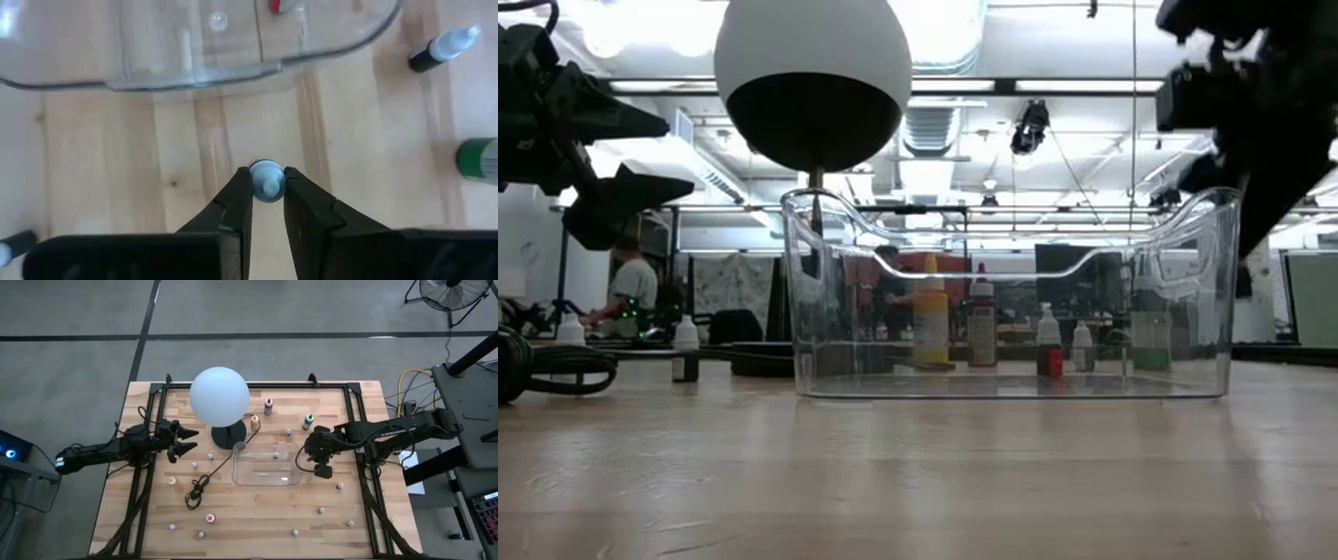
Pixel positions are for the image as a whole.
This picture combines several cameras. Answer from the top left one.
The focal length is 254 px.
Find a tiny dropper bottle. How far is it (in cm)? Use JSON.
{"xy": [265, 181], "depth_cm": 9.8}
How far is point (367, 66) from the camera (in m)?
0.196
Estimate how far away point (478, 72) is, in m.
0.195
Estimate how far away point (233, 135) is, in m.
0.198
